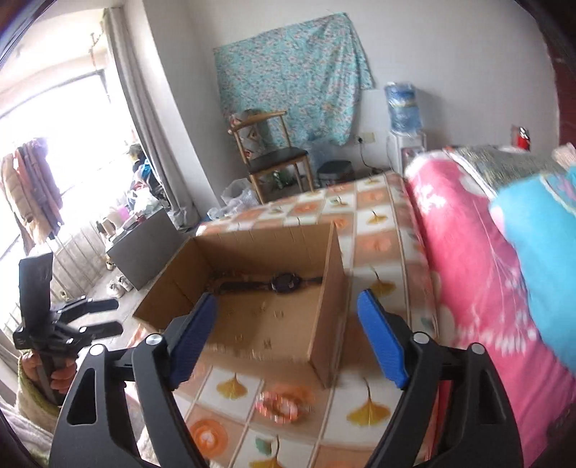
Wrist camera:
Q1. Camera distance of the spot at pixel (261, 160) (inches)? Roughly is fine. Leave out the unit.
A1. 59

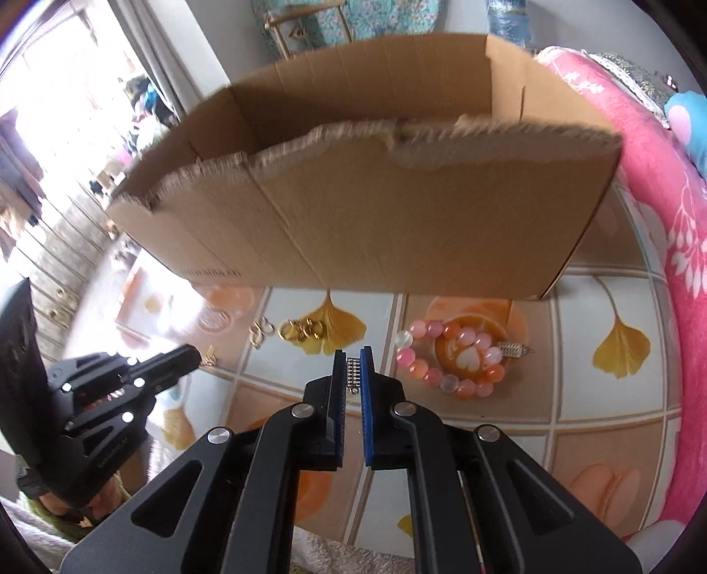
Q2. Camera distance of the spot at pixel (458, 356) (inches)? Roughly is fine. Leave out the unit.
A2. 5

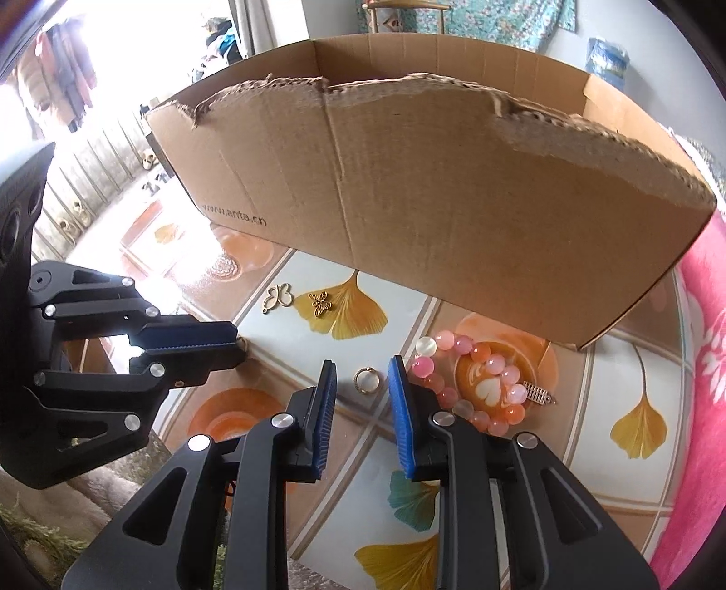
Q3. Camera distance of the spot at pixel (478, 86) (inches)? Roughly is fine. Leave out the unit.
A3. 2

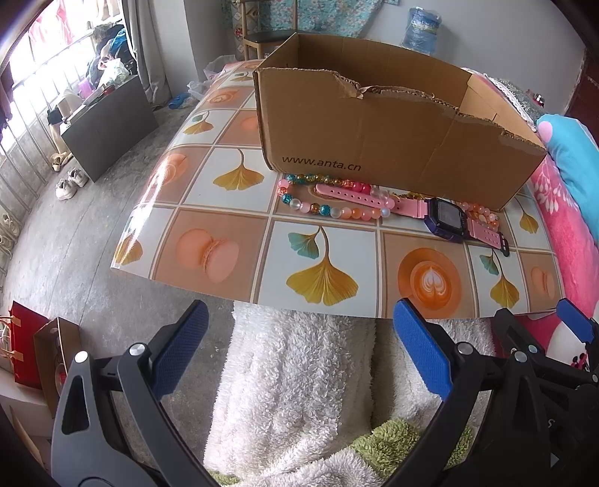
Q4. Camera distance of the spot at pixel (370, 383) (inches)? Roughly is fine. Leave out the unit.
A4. 7

